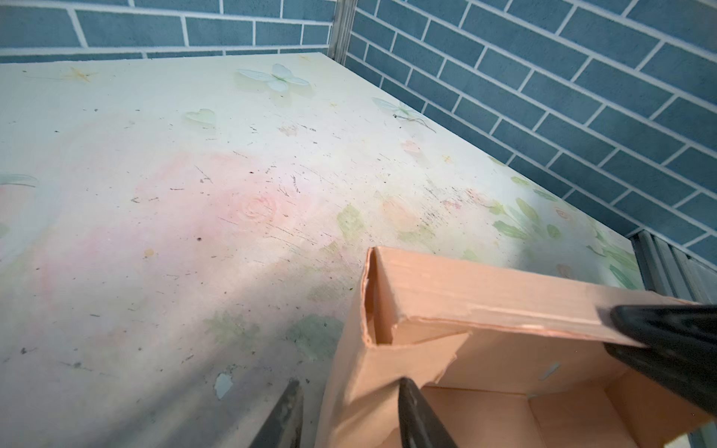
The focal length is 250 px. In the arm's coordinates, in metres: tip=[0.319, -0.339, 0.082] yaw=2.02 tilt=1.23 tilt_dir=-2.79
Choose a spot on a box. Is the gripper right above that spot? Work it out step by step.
Box: at (446, 305)
Spot straight below the gripper: (346, 390)
Gap right in the image ≈ 0.026 m
Gap up in the image ≈ 0.017 m
Image right, in the arm's axes = (cos(yaw), sin(yaw)) = (cos(2.02), sin(2.02)) = (-0.434, 0.901)
Image up, in the arm's axes = (-sin(yaw), cos(yaw)) = (-0.901, -0.434)
Move = gap right * image right + gap up * image up = 0.026 * (-0.434, 0.901) + 0.017 * (-0.901, -0.434) = (-0.027, 0.016) m
New position = tip + move = (0.319, -0.339) + (-0.027, 0.016) = (0.292, -0.323) m
Distance to move = sqrt((-0.027)^2 + 0.016^2) = 0.031 m
Lined up (within 0.02 m)? 0.031 >= 0.02, so no
